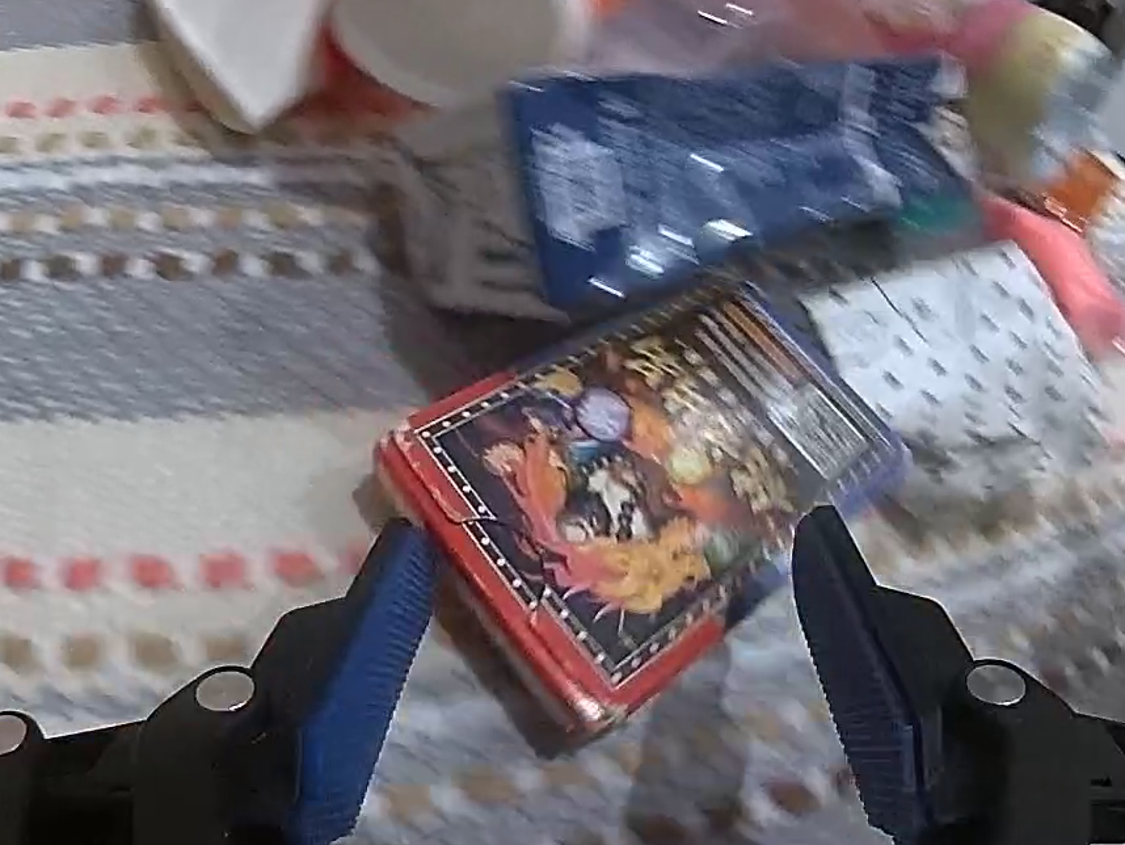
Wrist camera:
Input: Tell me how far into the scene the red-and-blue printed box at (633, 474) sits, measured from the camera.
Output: roughly 14.1 centimetres
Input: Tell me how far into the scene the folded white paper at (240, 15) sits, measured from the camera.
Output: roughly 18.7 centimetres
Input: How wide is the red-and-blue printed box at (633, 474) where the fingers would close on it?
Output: roughly 5.9 centimetres
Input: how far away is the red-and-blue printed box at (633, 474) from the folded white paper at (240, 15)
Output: roughly 15.8 centimetres
